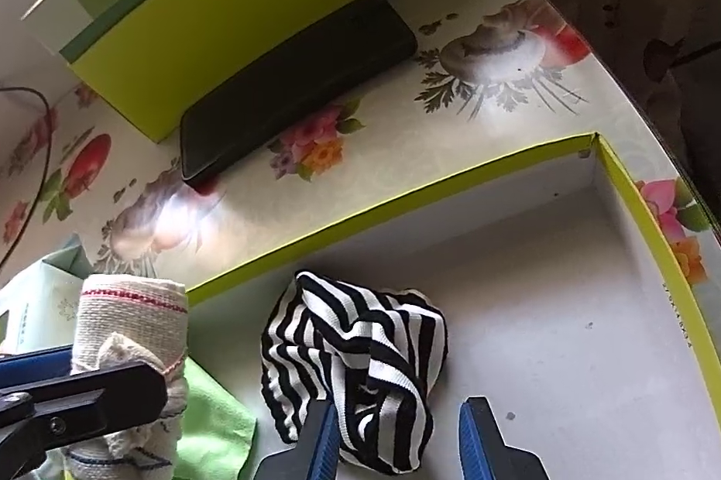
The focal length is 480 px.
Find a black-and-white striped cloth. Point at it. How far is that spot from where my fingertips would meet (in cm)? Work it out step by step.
Where the fingertips would meet: at (398, 421), depth ≈ 12.9 cm
Black-and-white striped cloth: at (363, 349), depth ≈ 14.9 cm
Ahead = object depth - fingertip depth = 14.9 - 12.9 = 2.0 cm
Right of the fingertips ≈ -1.1 cm
Down from the fingertips ≈ -1.8 cm
Total distance = √(ahead² + right² + down²) = √(2.0² + (-1.1)² + (-1.8)²) = 2.9 cm
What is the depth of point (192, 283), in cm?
24.5
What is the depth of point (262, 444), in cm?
18.9
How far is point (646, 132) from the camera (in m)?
0.175
